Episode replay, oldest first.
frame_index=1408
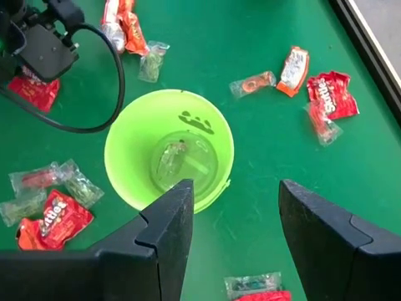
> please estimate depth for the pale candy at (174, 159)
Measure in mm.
403 mm.
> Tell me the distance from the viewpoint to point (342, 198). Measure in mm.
The camera is 392 mm from point (342, 198).
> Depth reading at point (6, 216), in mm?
That's 423 mm.
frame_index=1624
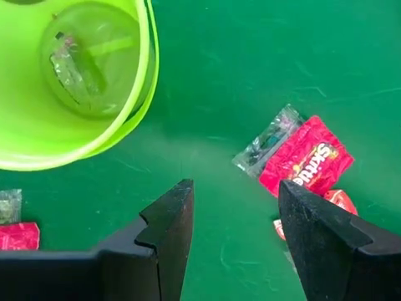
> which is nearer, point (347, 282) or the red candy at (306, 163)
Point (347, 282), I think.
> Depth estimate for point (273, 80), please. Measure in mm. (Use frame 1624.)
Roughly 259 mm from the viewpoint.
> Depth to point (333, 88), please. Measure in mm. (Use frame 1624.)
I'd say 258 mm.
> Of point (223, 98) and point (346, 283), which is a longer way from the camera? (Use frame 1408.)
Point (223, 98) is deeper.
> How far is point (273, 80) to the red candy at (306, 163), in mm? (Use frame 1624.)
~87 mm
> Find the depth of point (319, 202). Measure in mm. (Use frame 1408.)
Looks like 80 mm.
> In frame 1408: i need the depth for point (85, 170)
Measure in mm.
Maybe 434 mm.
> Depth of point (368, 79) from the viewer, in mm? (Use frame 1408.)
Roughly 426 mm.
